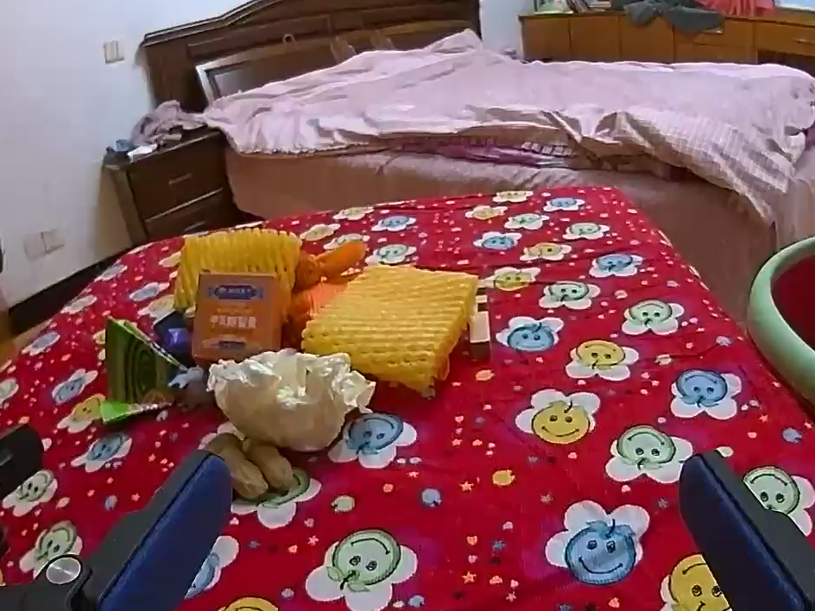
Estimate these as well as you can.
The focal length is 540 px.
**Question:** Estimate how far from the lens the pink cover located at x=732, y=123 is. Roughly is fine.
**Answer:** It's about 0.80m away.

**Question:** Estimate how far from the lens the pale wrapper located at x=291, y=400 is. Roughly is fine.
**Answer:** It's about 0.22m away.

**Question:** How wide does the pale wrapper located at x=291, y=400 measure? Roughly is fine.
**Answer:** About 0.04m across.

